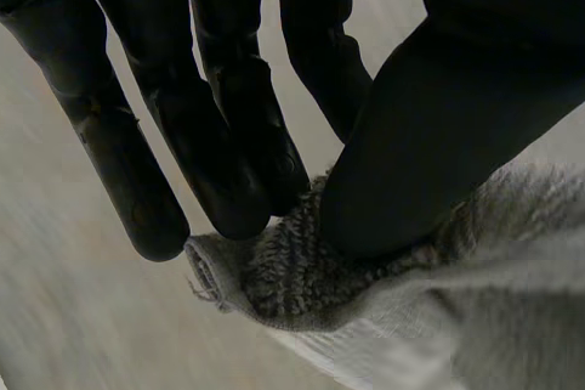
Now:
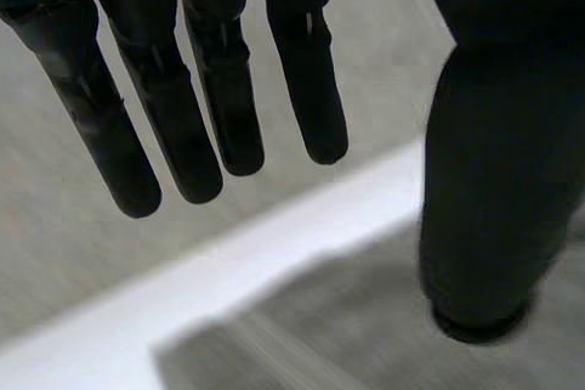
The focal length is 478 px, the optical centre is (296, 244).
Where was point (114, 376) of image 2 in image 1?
out of view
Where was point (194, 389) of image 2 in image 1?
out of view
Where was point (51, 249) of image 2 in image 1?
out of view
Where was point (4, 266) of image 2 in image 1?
out of view
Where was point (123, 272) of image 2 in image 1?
out of view
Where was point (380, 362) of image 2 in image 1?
out of view
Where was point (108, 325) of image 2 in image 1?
out of view
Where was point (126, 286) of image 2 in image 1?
out of view
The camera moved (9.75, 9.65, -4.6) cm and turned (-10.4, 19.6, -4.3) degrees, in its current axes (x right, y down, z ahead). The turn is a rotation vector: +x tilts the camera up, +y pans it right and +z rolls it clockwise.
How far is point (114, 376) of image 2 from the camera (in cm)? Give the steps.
In image 1: out of view, so can't triangulate
Depth ≈ 51.3 cm
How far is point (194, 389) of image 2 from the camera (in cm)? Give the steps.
In image 1: out of view, so can't triangulate
Depth ≈ 45.8 cm
